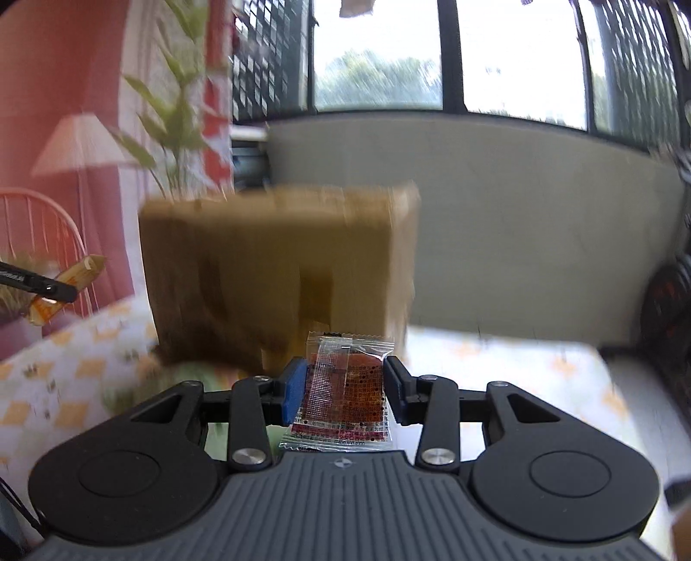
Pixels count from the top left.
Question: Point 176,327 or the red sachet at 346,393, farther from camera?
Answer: point 176,327

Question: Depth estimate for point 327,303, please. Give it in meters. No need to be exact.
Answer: 0.26

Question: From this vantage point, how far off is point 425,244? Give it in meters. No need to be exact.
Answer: 1.49

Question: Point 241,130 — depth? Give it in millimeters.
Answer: 1308

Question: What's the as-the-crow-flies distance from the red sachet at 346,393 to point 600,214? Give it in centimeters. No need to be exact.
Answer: 164

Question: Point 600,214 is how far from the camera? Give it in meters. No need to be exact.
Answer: 1.15

